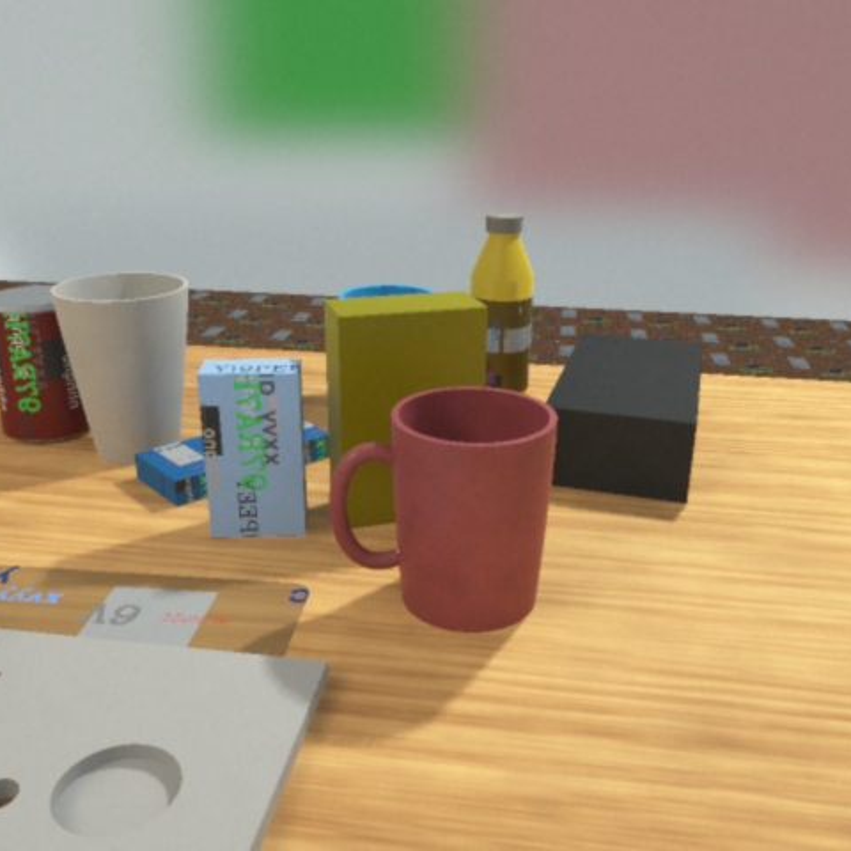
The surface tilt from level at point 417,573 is 86 deg.
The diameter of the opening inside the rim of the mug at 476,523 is 0.079 m.
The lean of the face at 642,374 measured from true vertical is 90 deg.
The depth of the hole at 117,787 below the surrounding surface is 0.008 m.
